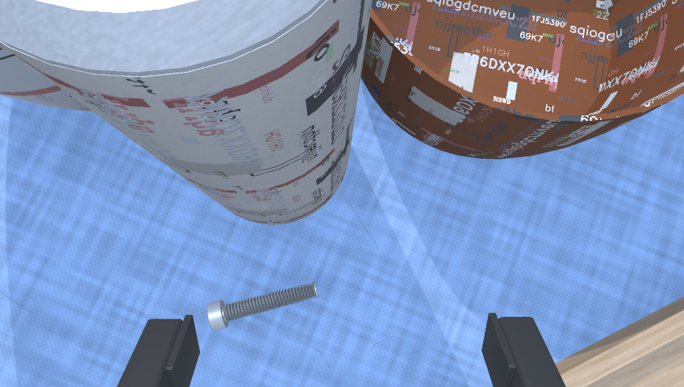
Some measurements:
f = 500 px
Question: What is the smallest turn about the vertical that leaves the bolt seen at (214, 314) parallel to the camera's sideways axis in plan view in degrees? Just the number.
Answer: 15

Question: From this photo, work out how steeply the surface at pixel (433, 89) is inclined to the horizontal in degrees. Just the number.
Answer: 90

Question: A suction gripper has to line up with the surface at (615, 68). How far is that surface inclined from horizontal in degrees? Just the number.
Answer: 76

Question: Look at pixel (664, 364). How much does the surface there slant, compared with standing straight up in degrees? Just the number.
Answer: 90

